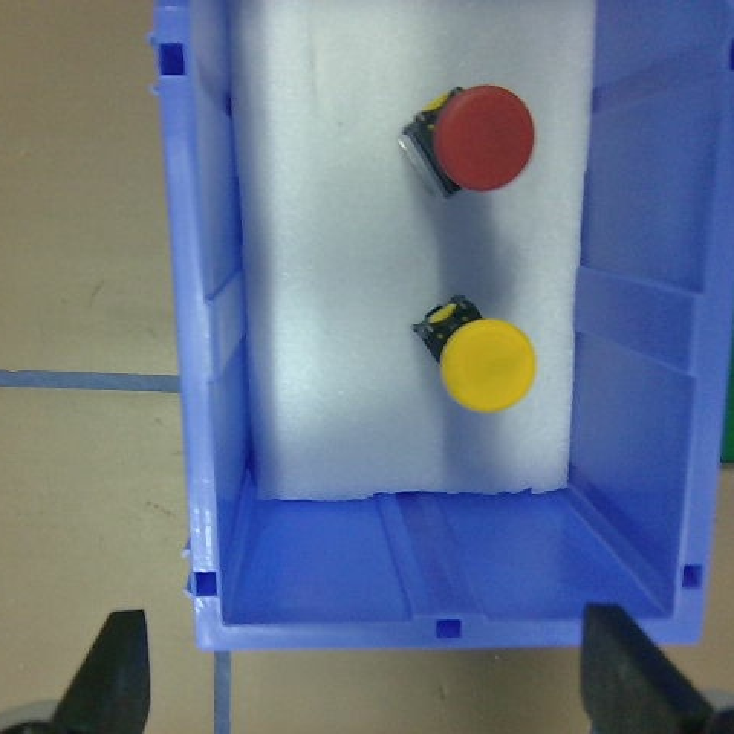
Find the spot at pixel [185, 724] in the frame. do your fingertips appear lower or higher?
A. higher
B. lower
A
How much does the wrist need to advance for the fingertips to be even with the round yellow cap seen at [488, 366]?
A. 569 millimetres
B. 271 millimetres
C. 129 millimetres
C
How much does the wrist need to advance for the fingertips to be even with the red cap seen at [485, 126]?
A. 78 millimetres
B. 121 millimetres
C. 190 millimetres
B
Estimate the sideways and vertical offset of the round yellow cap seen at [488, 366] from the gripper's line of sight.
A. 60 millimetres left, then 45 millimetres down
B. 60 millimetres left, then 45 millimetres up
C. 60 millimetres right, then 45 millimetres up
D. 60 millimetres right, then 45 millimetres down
C
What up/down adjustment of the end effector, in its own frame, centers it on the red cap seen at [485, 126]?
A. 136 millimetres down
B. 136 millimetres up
B
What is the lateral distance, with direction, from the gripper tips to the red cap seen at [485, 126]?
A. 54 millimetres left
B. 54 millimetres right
B
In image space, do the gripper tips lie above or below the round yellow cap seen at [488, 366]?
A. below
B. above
A
